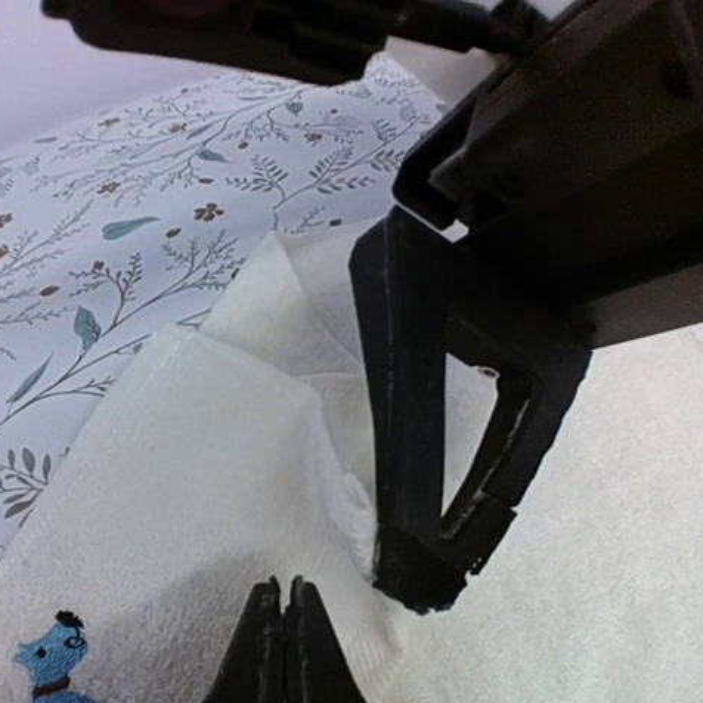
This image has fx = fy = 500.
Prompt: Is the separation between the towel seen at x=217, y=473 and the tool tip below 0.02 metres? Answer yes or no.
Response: No

